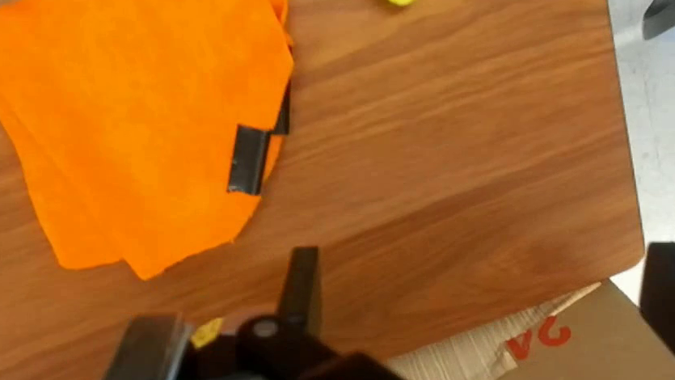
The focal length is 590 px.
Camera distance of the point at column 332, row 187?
36.1 cm.
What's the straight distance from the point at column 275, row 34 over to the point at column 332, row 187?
9.6 cm.
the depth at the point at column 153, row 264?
34.4 cm.
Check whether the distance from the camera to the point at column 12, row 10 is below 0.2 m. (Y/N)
N.
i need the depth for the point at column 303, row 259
14.7 cm.
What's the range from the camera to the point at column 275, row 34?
31.9 cm.
